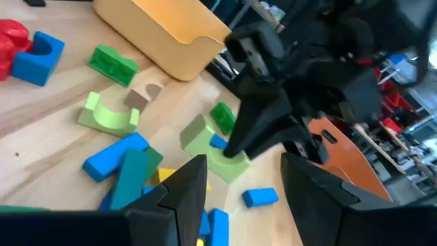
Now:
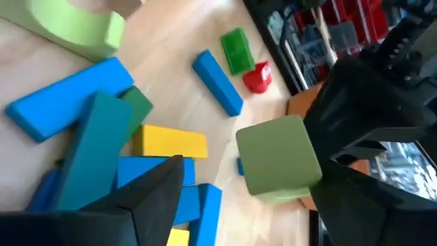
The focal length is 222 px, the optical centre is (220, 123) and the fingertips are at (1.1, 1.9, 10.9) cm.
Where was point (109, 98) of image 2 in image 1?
[135, 151]
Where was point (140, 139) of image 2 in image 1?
[156, 177]
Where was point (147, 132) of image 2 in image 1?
[161, 172]
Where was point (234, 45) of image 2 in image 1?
[221, 114]
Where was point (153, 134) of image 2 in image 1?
[165, 173]
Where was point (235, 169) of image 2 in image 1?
[241, 203]
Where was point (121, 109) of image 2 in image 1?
[142, 156]
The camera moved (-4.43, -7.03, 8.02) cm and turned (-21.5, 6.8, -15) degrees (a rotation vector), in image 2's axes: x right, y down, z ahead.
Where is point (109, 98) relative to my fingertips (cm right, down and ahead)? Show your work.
Match in image 1: (135, 151)
Lens distortion: small
Corrected for the turn = (135, 151) rotated by (21.5, -6.8, 15) degrees = (105, 37)
Disparity in y = 37 - 98 = -61 px
Pixels from centre = 37 - 123 = -86 px
Depth = (focal length * move down - pixels from centre * move ahead) / disparity = (222 * (-7.03) - (-86) * 8.02) / (-61) = (-1560.66 - (-689.72)) / (-61) = -870.94 / (-61) = 14.3 cm
Right of the camera = (x - centre x) * depth / focal length = (109 - 220) * 14.3 / 222 = -7.2 cm
Down from the camera = (y - centre y) * depth / focal length = (98 - 123) * 14.3 / 222 = -1.6 cm
From the fingertips = (right, down, depth) - fingertips = (-7.2, -1.6, 14.3) - (1.1, 1.9, 10.9) = (-8.3, -3.5, 3.4) cm
Would the fingertips close on that exact spot? no
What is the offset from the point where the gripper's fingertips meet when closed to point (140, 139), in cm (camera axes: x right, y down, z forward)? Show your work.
Match in image 1: (156, 177)
Lens distortion: small
Corrected for the turn = (156, 177) rotated by (21.5, -6.8, 15) degrees = (125, 71)
Disparity in y = 71 - 139 = -68 px
Pixels from centre = 71 - 123 = -52 px
Depth = (focal length * move down - pixels from centre * move ahead) / disparity = (222 * (-7.03) - (-52) * 8.02) / (-68) = (-1560.66 - (-417.04)) / (-68) = -1143.62 / (-68) = 16.8 cm
Right of the camera = (x - centre x) * depth / focal length = (140 - 220) * 16.8 / 222 = -6.1 cm
Down from the camera = (y - centre y) * depth / focal length = (139 - 123) * 16.8 / 222 = 1.2 cm
From the fingertips = (right, down, depth) - fingertips = (-6.1, 1.2, 16.8) - (1.1, 1.9, 10.9) = (-7.2, -0.7, 5.9) cm
Would the fingertips close on that exact spot? no
